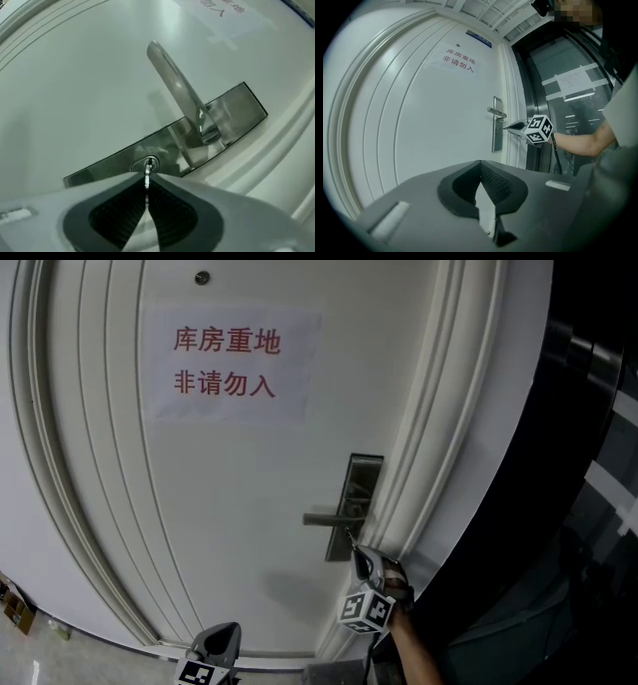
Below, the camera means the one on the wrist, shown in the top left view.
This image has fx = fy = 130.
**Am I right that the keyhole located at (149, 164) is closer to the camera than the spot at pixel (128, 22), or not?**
yes

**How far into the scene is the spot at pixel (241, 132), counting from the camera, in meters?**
0.172 m

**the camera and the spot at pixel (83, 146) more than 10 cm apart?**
yes

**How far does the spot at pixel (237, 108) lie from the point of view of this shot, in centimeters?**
18.0 cm

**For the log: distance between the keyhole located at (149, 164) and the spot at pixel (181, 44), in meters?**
0.218 m

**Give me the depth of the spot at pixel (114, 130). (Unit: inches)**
7.4 in

